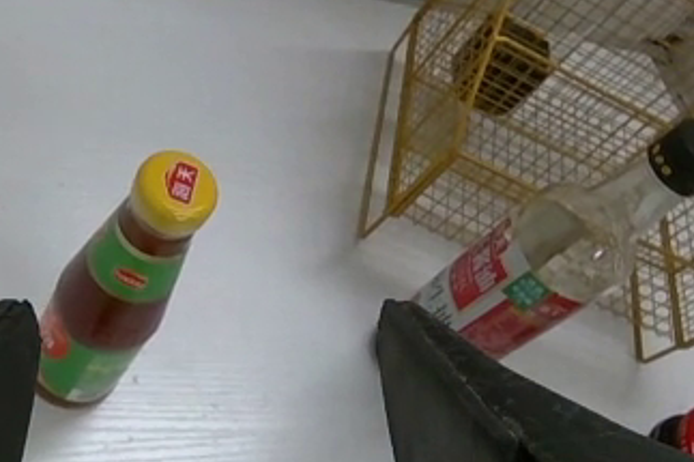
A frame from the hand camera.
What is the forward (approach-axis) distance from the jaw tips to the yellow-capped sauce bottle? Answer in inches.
4.9 inches along the approach axis.
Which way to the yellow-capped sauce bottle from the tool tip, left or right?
Hmm, left.
